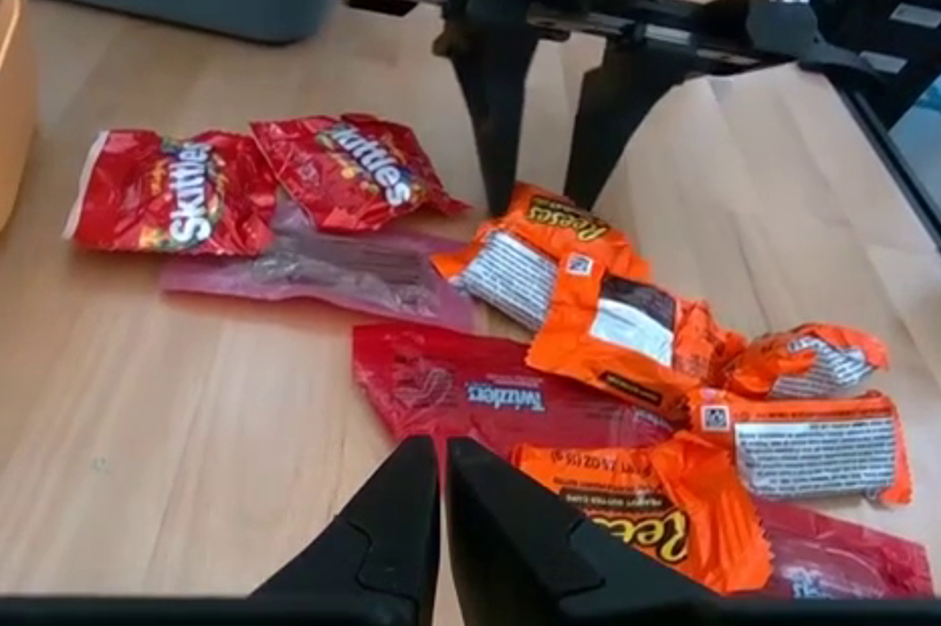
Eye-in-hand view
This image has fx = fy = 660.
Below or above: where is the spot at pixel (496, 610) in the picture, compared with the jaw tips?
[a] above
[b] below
[b] below
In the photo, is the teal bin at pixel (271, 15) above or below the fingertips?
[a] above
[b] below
[a] above
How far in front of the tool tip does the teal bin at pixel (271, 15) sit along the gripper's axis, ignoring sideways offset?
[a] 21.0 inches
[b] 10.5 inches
[b] 10.5 inches
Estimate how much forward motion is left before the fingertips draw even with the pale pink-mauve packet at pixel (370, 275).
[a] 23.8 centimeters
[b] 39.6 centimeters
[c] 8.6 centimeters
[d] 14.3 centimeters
[d] 14.3 centimeters
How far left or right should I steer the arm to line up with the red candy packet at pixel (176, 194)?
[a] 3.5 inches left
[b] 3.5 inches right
[a] 3.5 inches left
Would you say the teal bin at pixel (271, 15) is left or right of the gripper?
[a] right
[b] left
[b] left
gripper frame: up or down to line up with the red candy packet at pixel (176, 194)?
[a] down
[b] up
[b] up
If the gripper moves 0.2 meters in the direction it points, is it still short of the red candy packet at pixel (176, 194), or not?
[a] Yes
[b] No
[b] No
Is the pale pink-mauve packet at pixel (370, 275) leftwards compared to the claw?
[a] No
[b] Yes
[b] Yes
